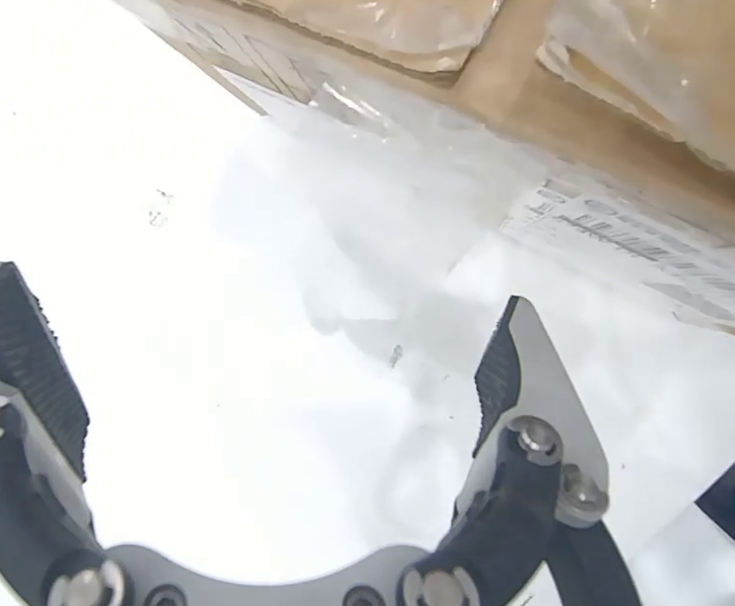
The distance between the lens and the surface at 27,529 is 5.7 cm.
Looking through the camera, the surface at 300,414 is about 27.2 cm away.
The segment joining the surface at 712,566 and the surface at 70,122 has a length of 69.2 cm.
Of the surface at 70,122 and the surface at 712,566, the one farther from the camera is the surface at 712,566.
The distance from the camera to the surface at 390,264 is 25.9 cm.
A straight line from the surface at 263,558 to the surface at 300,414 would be 9.4 cm long.
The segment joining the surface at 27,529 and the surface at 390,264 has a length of 21.6 cm.
